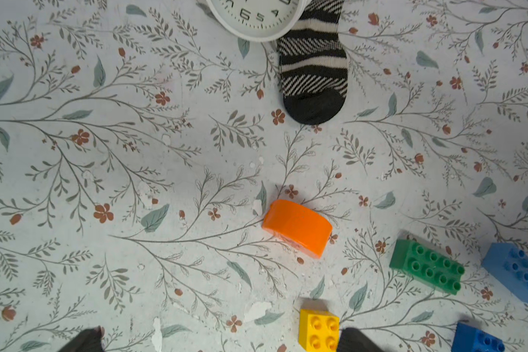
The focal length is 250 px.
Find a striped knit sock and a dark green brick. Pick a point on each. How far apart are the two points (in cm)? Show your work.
Striped knit sock: pixel (312, 55), depth ≈ 28.1 cm
Dark green brick: pixel (437, 271), depth ≈ 25.7 cm
Offset in the image plane ≈ 25.0 cm
Depth offset = 28.1 − 25.7 = 2.4 cm
Total distance = √(offset in the image plane² + depth offset²) = √(25.0² + 2.4²) = 25.1 cm
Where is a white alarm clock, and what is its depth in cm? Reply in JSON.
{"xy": [257, 7], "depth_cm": 24.5}
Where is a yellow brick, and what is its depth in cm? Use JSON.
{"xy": [317, 324], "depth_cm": 23.9}
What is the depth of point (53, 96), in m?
0.254
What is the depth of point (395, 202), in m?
0.283
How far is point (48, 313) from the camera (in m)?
0.231
